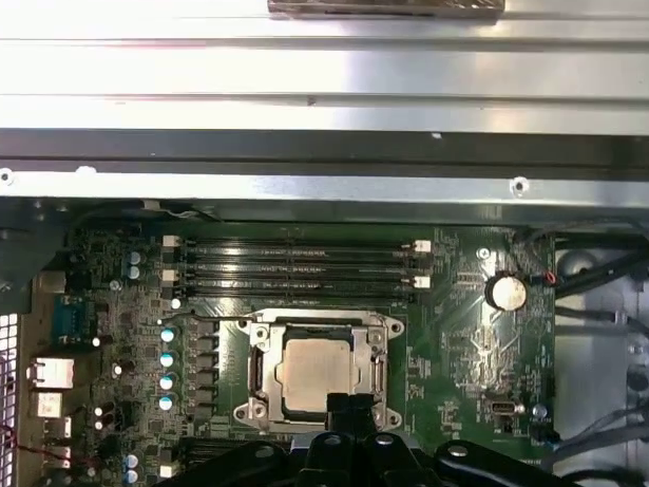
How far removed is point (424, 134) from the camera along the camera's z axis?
109 mm

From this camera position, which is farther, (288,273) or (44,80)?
(44,80)

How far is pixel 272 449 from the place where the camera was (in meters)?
0.109

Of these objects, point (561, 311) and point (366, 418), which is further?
point (561, 311)

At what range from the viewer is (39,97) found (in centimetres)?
29.1

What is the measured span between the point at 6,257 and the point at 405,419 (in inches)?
8.96

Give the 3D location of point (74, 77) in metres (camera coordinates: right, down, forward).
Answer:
(-0.175, -0.116, 0.291)

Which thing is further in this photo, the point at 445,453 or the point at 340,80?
the point at 340,80

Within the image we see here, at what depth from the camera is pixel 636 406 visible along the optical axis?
26.1 cm

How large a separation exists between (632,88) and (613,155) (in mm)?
230

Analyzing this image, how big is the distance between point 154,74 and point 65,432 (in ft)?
0.780

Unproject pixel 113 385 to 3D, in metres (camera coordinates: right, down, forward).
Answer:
(-0.133, 0.089, 0.259)

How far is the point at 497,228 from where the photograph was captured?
10.09 inches

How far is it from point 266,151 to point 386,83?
0.204 meters

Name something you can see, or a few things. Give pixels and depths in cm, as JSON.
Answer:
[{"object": "cpu cover", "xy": [260, 362], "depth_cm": 25.2}]

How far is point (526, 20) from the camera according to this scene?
0.284 meters

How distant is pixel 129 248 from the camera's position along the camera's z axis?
26.3 centimetres

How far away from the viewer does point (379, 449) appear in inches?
4.29
